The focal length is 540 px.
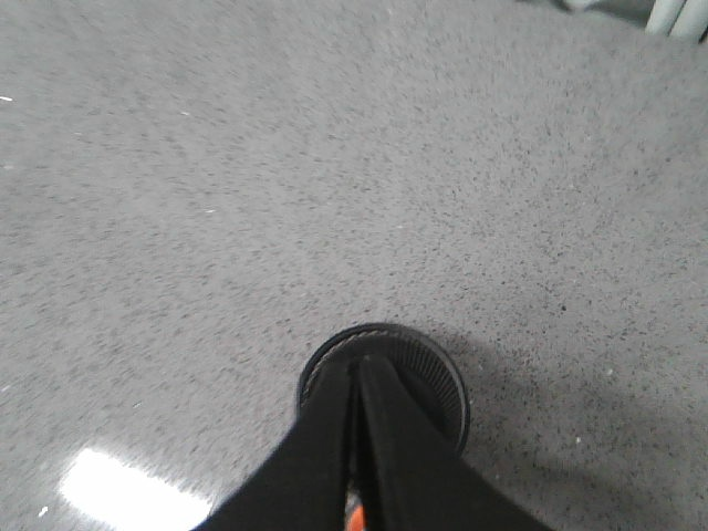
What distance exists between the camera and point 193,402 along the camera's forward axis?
371 millimetres

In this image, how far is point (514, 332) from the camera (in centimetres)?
37.6

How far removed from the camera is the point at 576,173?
1.369 feet

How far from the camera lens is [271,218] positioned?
1.374 feet

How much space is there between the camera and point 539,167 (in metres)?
0.421

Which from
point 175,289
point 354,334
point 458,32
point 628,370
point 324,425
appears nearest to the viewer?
point 324,425

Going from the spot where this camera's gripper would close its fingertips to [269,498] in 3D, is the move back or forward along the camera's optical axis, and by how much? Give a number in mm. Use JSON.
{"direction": "back", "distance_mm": 50}

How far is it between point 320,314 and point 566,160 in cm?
22.4

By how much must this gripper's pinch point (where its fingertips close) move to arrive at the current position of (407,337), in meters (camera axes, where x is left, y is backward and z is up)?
(-0.025, -0.168, -0.013)

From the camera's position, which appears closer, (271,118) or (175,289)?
(175,289)

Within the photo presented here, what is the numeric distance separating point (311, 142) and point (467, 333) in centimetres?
19.6

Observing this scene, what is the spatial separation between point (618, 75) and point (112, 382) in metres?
0.455

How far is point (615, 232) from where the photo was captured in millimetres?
398

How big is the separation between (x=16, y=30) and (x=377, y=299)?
42.1 cm

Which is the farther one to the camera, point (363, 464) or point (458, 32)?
point (458, 32)

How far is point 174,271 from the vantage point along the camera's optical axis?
0.407 meters

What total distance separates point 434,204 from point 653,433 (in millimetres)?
211

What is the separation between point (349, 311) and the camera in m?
0.388

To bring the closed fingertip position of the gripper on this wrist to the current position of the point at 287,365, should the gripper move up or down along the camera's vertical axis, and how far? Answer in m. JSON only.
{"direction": "down", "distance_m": 0.046}

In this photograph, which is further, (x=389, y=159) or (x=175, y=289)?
(x=389, y=159)

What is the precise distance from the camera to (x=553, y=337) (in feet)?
1.224

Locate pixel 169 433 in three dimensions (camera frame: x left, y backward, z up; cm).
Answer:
(12.6, -36.4, -12.0)

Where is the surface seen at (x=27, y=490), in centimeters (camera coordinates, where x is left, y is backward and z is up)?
(21.7, -35.6, -15.5)

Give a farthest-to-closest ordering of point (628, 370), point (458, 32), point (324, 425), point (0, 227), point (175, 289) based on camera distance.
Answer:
point (458, 32)
point (0, 227)
point (175, 289)
point (628, 370)
point (324, 425)

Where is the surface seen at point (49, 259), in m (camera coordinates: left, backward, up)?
(0.235, -0.415, -0.004)

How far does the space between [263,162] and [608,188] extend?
268 mm

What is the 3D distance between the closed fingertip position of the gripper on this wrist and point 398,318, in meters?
0.269
